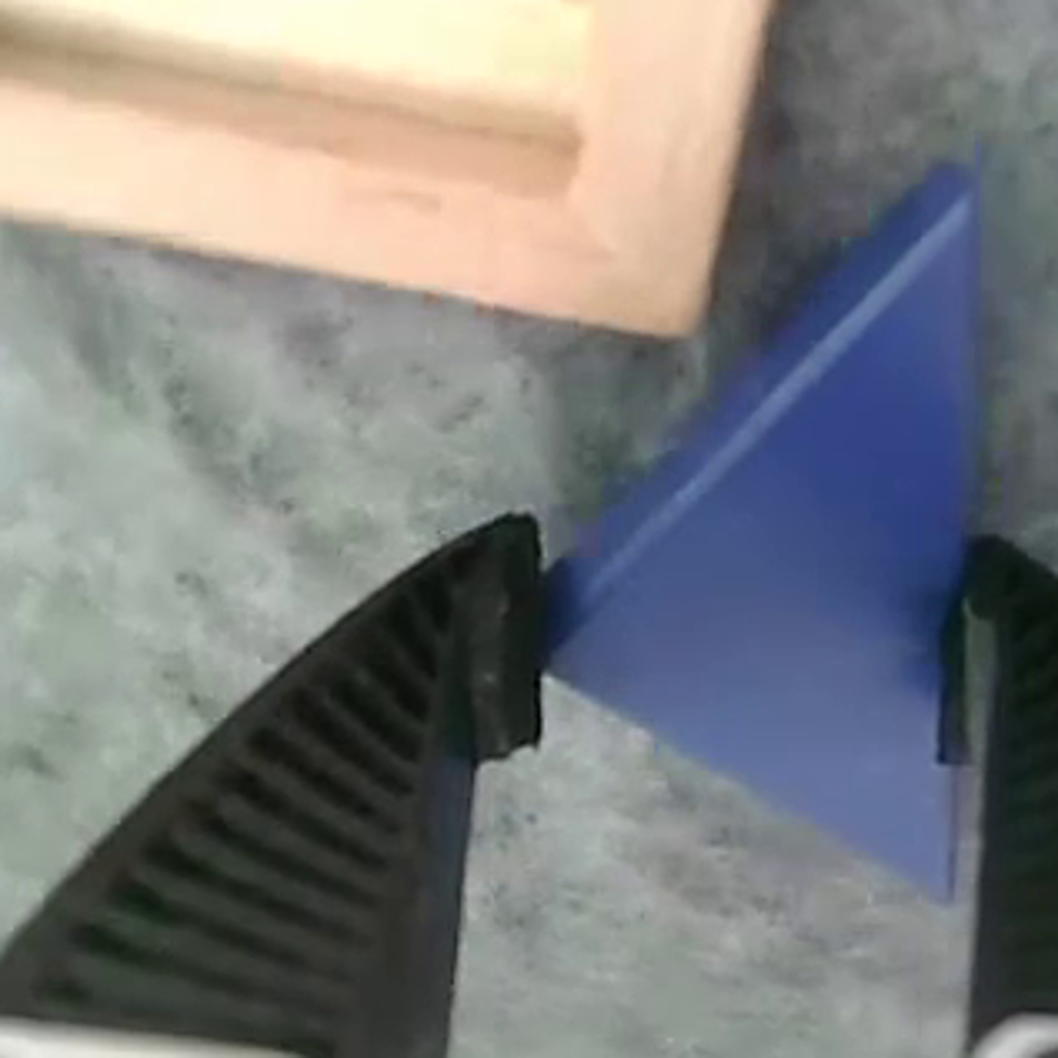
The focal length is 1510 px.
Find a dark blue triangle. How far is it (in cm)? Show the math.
Location: (755, 602)
Edges: (609, 511), (965, 531)
Size in pixels = sqrt((965 - 609)^2 + (531 - 511)^2) = 357 px
Actual size: about 2.7 cm
Distance = focal length * actual size / size in pixels = 1510 * 2.7 / 357 = 11.4 cm
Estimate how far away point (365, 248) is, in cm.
10.7
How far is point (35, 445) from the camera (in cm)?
12.7
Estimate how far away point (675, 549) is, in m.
0.11
